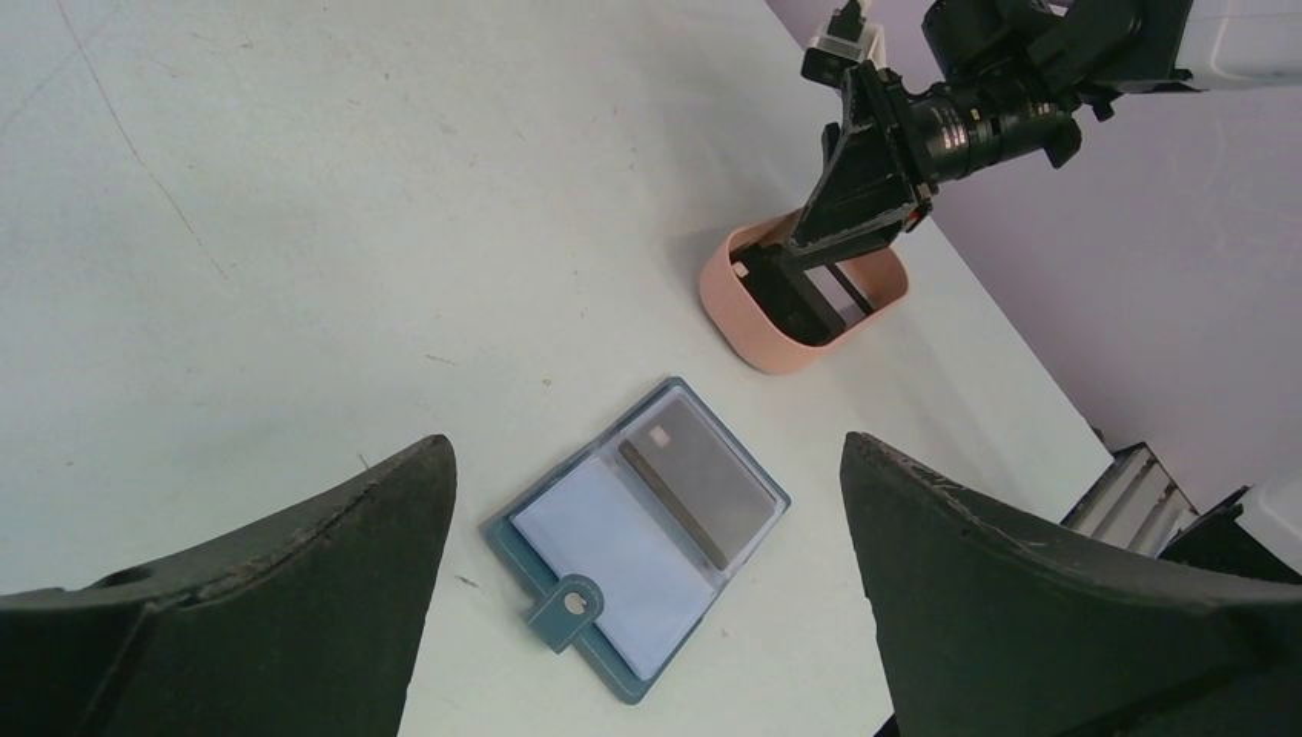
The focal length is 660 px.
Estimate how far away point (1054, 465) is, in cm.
57.4
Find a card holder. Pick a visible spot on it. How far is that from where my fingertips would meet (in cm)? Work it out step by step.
Where the fingertips would meet: pixel (647, 449), depth ~ 14.9 cm
Card holder: pixel (630, 533), depth ~ 32.8 cm
Ahead = object depth - fingertip depth = 32.8 - 14.9 = 17.9 cm
Right of the fingertips ~ -1.0 cm
Down from the fingertips ~ 6.3 cm
Distance = sqrt(ahead**2 + right**2 + down**2) = sqrt(17.9**2 + (-1.0)**2 + 6.3**2) = 19.0 cm
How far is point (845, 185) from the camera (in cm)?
41.5
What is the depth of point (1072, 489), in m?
0.570
